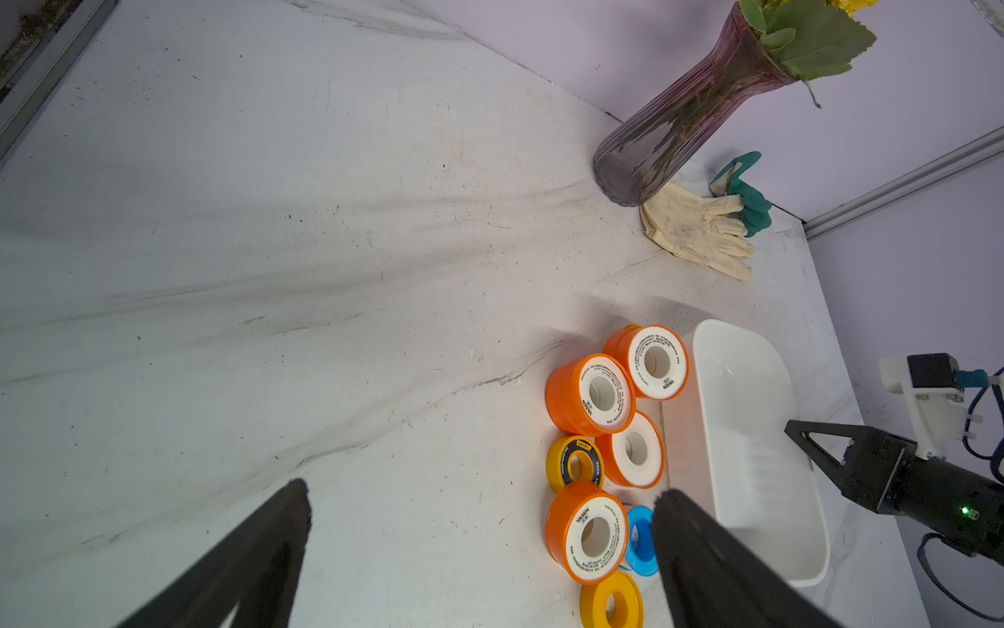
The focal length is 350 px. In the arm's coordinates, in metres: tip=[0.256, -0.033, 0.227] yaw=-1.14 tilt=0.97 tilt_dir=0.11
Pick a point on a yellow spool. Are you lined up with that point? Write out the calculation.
Yellow spool: pixel (618, 585)
Going straight down, the gripper lands at: (377, 492)
Gap right in the image ~ 0.217 m
Gap up in the image ~ -0.071 m
Image right, in the arm's axes = (cos(yaw), sin(yaw)) = (cos(-1.14), sin(-1.14)) = (0.418, -0.909)
Image up, in the arm's axes = (-sin(yaw), cos(yaw)) = (0.909, 0.418)
Move = gap right * image right + gap up * image up = 0.217 * (0.418, -0.909) + (-0.071) * (0.909, 0.418) = (0.026, -0.227) m
New position = tip + move = (0.256, -0.033) + (0.026, -0.227) = (0.282, -0.260) m
Distance to move = sqrt(0.026**2 + (-0.227)**2) = 0.228 m
Lined up (within 0.02 m)? 0.228 >= 0.02, so no
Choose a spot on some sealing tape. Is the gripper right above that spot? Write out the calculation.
Sealing tape: pixel (587, 517)
Going straight down, the gripper lands at: (377, 492)
Gap right in the image ~ 0.170 m
Gap up in the image ~ -0.019 m
Image right, in the arm's axes = (cos(yaw), sin(yaw)) = (cos(-1.14), sin(-1.14)) = (0.418, -0.909)
Image up, in the arm's axes = (-sin(yaw), cos(yaw)) = (0.909, 0.418)
Move = gap right * image right + gap up * image up = 0.170 * (0.418, -0.909) + (-0.019) * (0.909, 0.418) = (0.054, -0.162) m
New position = tip + move = (0.256, -0.033) + (0.054, -0.162) = (0.310, -0.195) m
Distance to move = sqrt(0.054**2 + (-0.162)**2) = 0.171 m
Lined up (within 0.02 m)? 0.171 >= 0.02, so no
